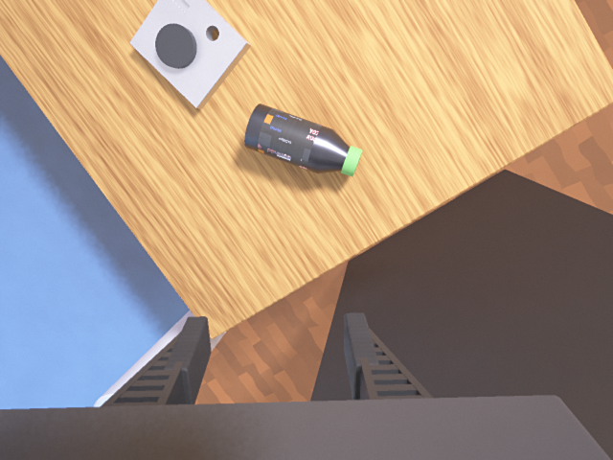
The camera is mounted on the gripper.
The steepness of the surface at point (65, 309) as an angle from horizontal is 90 deg.
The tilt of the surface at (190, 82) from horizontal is 0 deg.
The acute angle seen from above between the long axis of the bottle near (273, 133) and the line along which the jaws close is 19 deg.
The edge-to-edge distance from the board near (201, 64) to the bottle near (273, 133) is 0.05 m.
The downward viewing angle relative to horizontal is 72 deg.
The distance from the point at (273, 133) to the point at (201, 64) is 0.12 m.
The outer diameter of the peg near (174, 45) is 0.04 m.
